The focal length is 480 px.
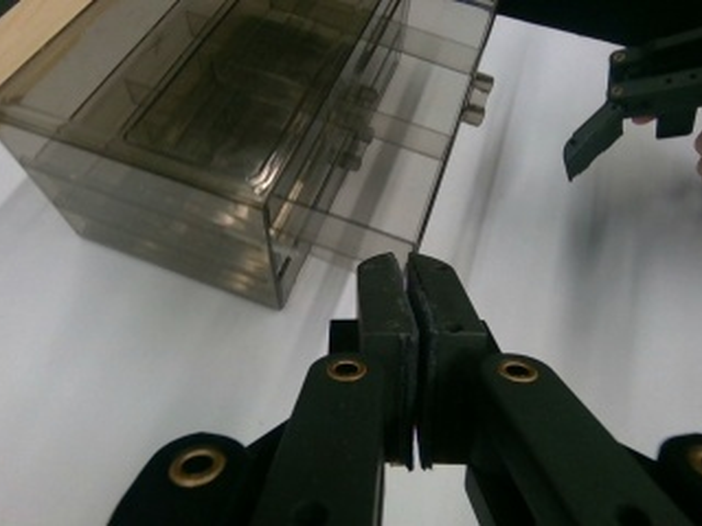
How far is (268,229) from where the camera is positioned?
201 millimetres

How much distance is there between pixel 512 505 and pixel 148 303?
25.1 centimetres

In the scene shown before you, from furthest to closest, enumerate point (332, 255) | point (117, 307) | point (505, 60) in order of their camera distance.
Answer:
1. point (505, 60)
2. point (117, 307)
3. point (332, 255)

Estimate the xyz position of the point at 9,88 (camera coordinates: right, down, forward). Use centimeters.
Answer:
(-14.5, -7.4, 20.4)

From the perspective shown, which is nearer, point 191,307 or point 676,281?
point 191,307

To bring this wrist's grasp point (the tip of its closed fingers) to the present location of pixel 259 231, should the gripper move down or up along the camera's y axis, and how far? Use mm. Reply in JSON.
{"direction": "up", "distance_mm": 21}

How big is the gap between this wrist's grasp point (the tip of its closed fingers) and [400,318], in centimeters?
2.9

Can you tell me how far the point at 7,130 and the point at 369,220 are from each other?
0.194 meters

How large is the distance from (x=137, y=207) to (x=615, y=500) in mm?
224

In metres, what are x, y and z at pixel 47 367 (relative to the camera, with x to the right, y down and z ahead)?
(-0.161, 0.055, 0.254)

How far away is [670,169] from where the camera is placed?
0.351 m

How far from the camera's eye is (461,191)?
1.075ft

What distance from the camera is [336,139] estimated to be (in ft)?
0.870

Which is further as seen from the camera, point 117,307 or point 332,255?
point 117,307

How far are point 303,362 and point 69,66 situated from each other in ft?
0.610

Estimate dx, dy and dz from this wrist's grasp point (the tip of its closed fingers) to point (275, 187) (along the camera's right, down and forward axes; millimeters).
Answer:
(-42, -38, 81)

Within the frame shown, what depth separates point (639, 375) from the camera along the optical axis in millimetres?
275

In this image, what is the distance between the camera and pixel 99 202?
23.6 centimetres

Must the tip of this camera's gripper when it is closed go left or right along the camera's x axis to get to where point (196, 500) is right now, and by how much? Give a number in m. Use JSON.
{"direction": "left", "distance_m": 0.029}

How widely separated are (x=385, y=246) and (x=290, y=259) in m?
0.078

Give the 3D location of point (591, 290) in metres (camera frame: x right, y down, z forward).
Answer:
(0.153, 0.017, 0.299)

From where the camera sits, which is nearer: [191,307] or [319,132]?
[319,132]

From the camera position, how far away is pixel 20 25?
15.78 inches

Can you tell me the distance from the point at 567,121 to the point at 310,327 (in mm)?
258

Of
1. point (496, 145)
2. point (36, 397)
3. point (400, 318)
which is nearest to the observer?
point (400, 318)

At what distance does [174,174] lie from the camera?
0.191 metres

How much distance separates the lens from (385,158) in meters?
0.336
